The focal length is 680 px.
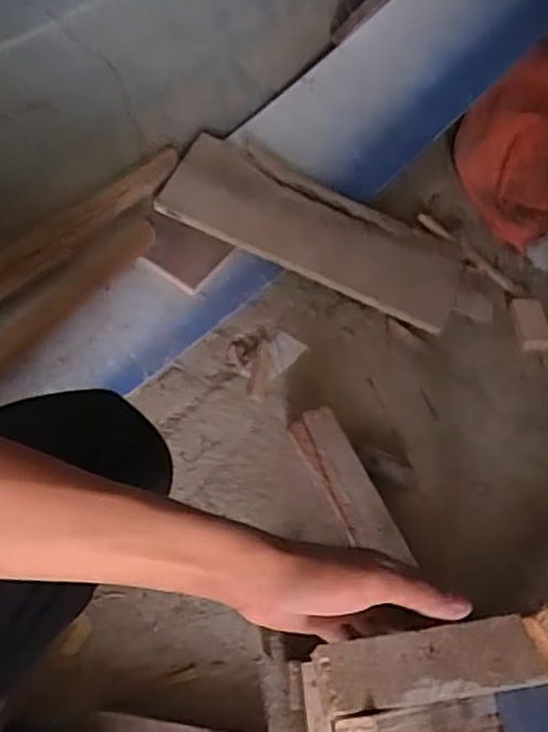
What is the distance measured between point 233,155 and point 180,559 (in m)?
0.69

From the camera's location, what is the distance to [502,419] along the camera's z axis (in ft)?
2.87

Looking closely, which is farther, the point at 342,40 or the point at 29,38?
the point at 342,40

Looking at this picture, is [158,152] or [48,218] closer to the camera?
[48,218]

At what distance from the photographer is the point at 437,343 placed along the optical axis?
0.90 meters

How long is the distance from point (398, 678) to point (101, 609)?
381mm

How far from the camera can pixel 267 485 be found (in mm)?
765

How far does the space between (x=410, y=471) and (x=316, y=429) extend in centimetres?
12.6

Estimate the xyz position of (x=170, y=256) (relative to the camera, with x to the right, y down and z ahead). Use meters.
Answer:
(-0.137, -0.144, 0.899)

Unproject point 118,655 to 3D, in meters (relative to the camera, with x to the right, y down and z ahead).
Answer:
(-0.154, 0.287, 0.650)

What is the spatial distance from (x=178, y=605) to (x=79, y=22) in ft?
2.32

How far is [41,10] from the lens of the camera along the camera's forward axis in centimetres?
82.0

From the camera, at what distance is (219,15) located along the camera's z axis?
994 mm

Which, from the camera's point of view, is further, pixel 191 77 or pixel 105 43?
pixel 191 77

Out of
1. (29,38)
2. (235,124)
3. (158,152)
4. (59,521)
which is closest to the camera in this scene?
(59,521)

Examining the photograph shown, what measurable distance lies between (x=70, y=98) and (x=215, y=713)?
29.60 inches

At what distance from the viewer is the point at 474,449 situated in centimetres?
84.3

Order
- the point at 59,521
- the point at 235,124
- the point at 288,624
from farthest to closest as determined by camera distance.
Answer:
the point at 235,124 > the point at 288,624 > the point at 59,521

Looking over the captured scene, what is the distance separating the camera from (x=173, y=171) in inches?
37.41

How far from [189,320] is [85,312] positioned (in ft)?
0.43

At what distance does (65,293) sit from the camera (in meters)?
0.85

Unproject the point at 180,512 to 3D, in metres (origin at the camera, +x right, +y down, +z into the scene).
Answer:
(-0.056, 0.088, 0.400)

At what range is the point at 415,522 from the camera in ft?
2.54
